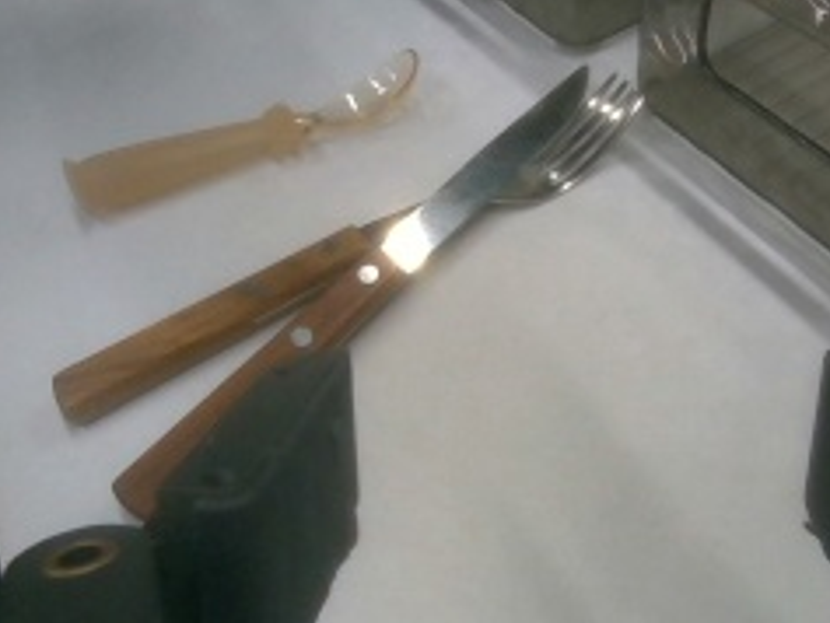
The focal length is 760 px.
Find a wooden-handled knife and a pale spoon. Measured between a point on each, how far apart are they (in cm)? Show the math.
Wooden-handled knife: at (474, 190), depth ≈ 24.4 cm
Pale spoon: at (229, 138), depth ≈ 26.9 cm
Gap across the image ≈ 9.1 cm
Depth gap = 26.9 - 24.4 = 2.5 cm
Distance = √(gap across the image² + depth gap²) = √(9.1² + 2.5²) = 9.4 cm
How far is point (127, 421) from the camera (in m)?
0.21
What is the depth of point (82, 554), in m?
0.07
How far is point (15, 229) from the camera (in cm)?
26.3
